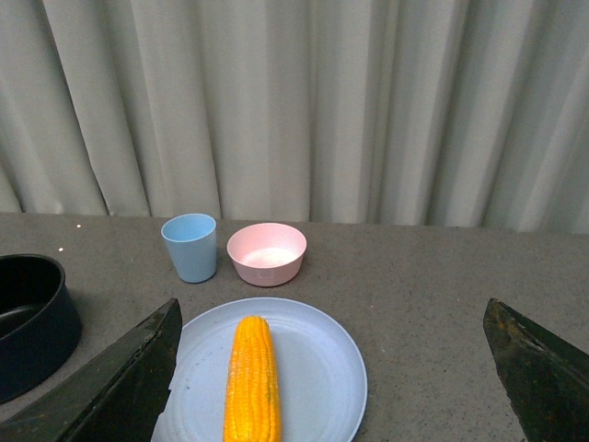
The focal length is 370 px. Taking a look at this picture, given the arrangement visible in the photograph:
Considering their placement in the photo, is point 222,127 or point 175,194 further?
point 175,194

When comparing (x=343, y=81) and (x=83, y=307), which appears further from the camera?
(x=343, y=81)

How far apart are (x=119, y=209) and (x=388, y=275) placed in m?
0.53

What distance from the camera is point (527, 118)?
60.9 centimetres

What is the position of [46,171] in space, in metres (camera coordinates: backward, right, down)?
(-0.676, -0.463, -0.100)

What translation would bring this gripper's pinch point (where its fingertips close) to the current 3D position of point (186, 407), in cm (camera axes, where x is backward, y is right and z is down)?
(-26.6, -11.7, 16.1)

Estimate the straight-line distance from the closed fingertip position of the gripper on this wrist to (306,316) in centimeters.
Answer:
36.6

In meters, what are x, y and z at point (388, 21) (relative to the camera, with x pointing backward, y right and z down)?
(-0.552, 0.142, -0.309)

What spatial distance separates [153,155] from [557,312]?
0.68 m

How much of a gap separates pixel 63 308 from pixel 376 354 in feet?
1.21

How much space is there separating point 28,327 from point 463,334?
491 mm

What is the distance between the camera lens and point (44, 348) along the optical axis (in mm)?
395

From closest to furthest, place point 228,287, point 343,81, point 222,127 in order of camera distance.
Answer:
point 228,287 → point 343,81 → point 222,127

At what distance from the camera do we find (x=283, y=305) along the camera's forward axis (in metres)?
0.47

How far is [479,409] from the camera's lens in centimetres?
37.1

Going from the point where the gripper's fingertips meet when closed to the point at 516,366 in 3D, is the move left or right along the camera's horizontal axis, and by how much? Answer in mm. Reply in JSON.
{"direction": "right", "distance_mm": 45}

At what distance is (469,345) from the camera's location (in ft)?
1.45

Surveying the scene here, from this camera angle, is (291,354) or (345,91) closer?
(291,354)

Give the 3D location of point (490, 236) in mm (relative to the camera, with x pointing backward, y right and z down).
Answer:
(-659, 354, 19)

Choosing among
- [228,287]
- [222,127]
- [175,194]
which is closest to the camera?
[228,287]

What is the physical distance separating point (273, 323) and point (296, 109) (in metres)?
0.35

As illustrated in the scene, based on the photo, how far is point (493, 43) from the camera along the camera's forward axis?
53.9 centimetres

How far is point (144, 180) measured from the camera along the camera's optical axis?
27.65 inches

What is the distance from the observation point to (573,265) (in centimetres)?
58.0

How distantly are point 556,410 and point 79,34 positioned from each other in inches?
26.44

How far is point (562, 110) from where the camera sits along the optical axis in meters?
0.56

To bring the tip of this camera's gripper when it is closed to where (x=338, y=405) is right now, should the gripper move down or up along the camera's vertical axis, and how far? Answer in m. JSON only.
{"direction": "down", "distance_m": 0.159}
